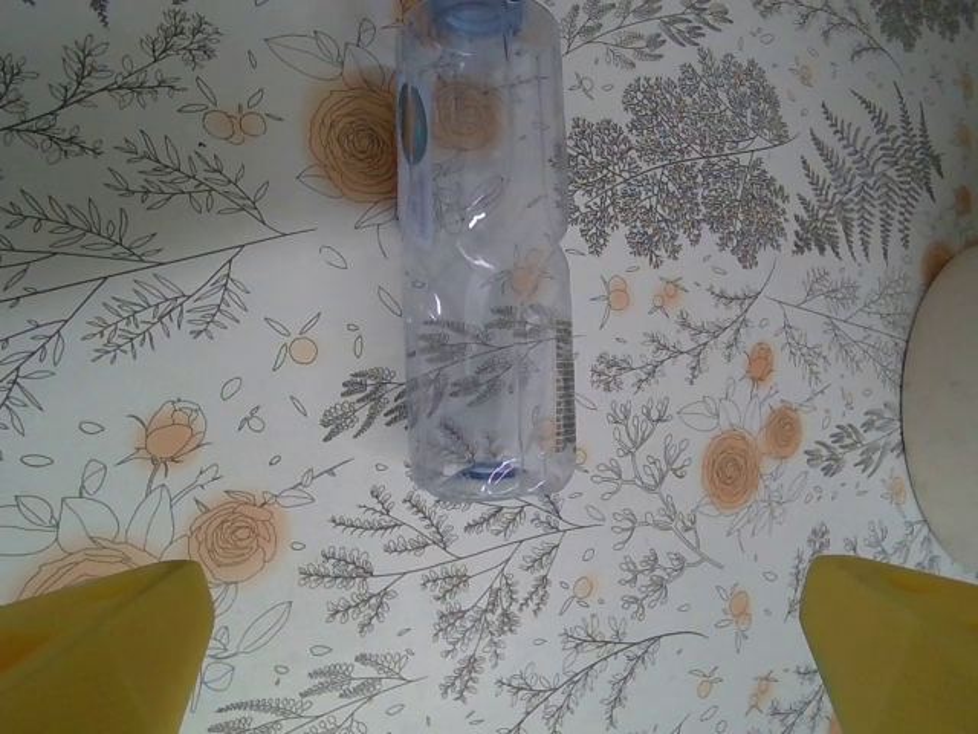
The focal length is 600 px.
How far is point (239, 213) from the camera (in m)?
0.193
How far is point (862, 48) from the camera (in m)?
0.343
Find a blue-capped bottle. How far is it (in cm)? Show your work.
Pixel: (480, 90)
Edge pixels: (403, 252), (559, 246)
Size in the image = √((559 - 403)² + (252 - 246)²) = 156 px
True size ≈ 5.3 cm
Distance = focal length × true size / size in the image = 600 × 5.3 / 156 = 20.4 cm
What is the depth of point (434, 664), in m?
0.219
